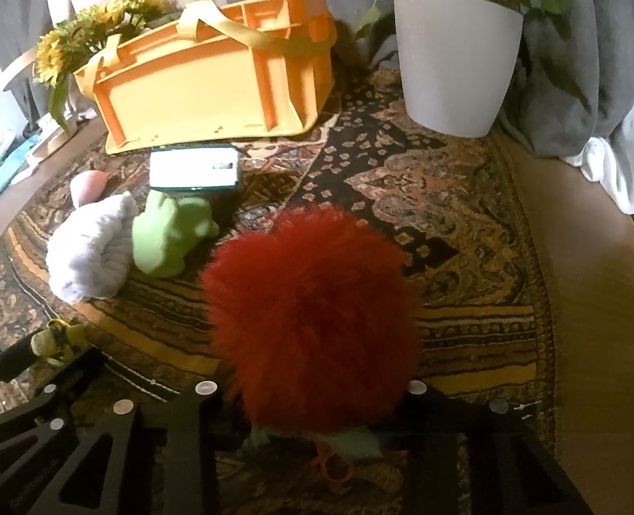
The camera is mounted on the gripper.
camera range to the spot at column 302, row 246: 0.083 meters
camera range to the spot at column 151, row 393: 0.117 meters
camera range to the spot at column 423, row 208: 0.188 meters
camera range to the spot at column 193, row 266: 0.169 meters
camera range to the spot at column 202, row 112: 0.257 meters
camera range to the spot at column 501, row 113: 0.276 meters
